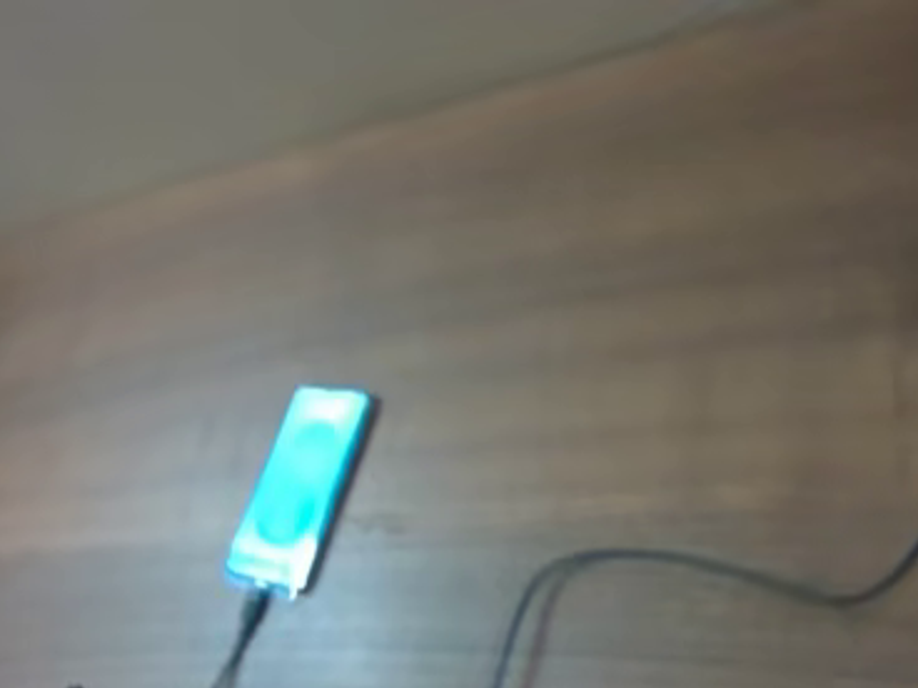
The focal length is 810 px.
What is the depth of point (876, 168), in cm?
49.9
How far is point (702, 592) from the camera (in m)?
0.428
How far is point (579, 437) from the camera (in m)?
0.498
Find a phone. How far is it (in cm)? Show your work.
Pixel: (280, 539)
Endpoints: (259, 589), (339, 390)
Size in the image = √((339 - 259)² + (589 - 390)²) = 214 px
True size ≈ 14.9 cm
Distance from the camera = focal length × true size / size in the image = 810 × 14.9 / 214 = 56.4 cm
